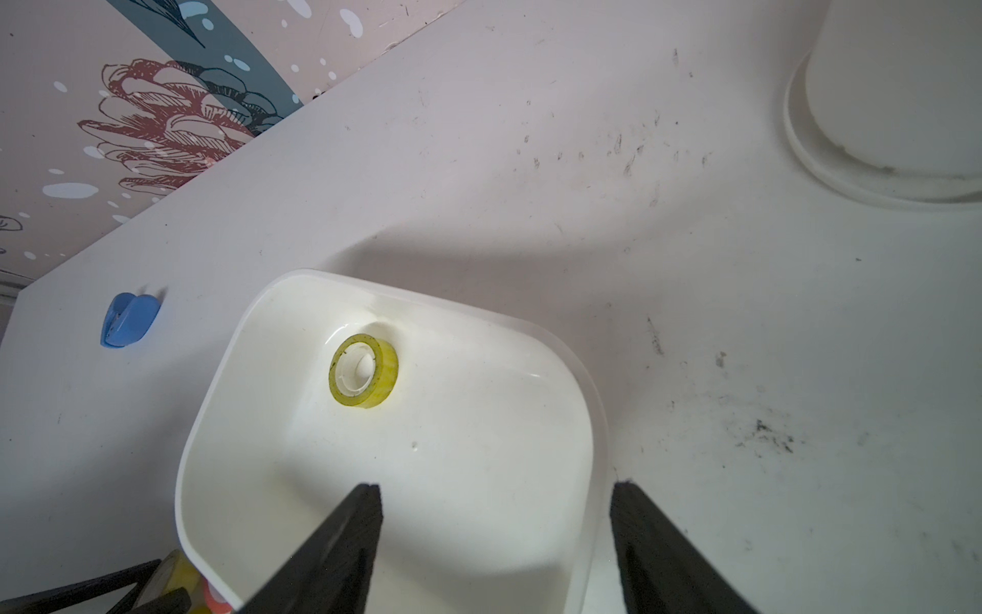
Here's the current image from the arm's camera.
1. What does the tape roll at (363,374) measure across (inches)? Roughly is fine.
The breadth of the tape roll at (363,374) is about 2 inches.
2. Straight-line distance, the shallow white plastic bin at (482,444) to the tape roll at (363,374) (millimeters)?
The distance separating the shallow white plastic bin at (482,444) and the tape roll at (363,374) is roughly 108 millimeters.
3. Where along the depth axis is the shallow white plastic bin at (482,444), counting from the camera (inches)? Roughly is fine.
The estimated depth of the shallow white plastic bin at (482,444) from the camera is 8 inches.
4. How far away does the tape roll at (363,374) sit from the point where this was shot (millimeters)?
The z-distance from the camera to the tape roll at (363,374) is 262 millimeters.
